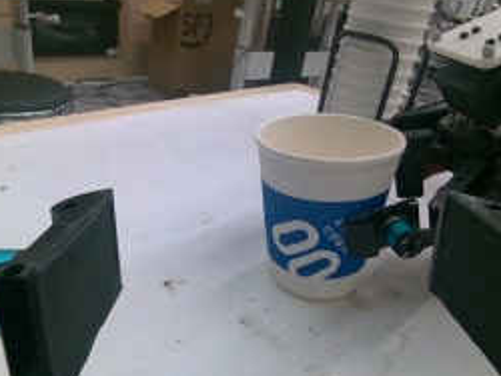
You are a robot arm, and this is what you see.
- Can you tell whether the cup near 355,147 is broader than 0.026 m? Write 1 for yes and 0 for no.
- 1
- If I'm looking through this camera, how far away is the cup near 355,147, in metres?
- roughly 0.269 m
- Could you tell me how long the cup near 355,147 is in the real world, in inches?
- roughly 4.4 in
